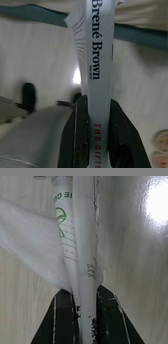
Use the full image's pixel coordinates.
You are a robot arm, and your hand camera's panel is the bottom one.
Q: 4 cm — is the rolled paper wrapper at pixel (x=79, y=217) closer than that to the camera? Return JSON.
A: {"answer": false}
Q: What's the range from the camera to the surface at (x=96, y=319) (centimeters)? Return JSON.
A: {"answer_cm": 8.4}
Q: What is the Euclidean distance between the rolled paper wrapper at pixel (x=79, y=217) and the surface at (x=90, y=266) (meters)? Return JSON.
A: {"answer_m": 0.018}
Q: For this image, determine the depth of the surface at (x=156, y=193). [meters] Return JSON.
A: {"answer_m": 0.578}
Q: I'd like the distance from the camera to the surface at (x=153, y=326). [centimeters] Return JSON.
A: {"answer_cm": 62.4}
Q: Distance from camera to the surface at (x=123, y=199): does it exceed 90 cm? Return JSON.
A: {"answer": false}
